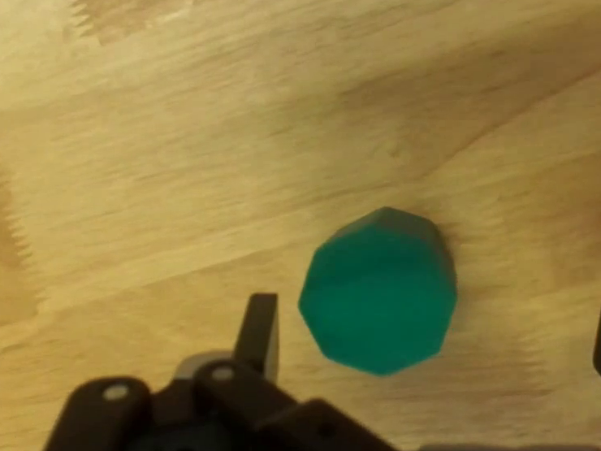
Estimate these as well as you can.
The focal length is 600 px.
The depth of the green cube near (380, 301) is 14.5 cm.
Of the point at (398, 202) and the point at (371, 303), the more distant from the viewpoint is the point at (398, 202).
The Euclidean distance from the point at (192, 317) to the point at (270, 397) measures 9.9 cm.
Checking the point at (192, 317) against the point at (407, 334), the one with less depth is the point at (407, 334).
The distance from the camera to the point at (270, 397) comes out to 10.6 cm.
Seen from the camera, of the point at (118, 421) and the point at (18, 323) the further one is the point at (18, 323).
